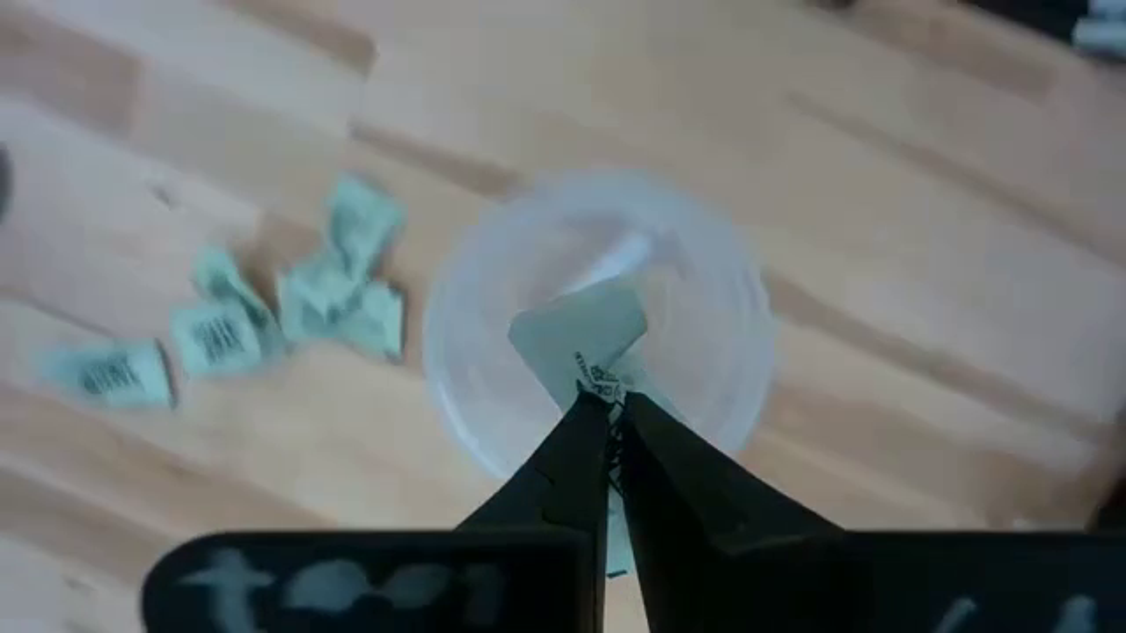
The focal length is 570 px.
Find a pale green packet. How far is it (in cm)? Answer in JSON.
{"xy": [111, 371], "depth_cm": 28.3}
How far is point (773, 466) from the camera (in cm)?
26.7
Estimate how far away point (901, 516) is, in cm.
26.5
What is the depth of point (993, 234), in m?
0.246
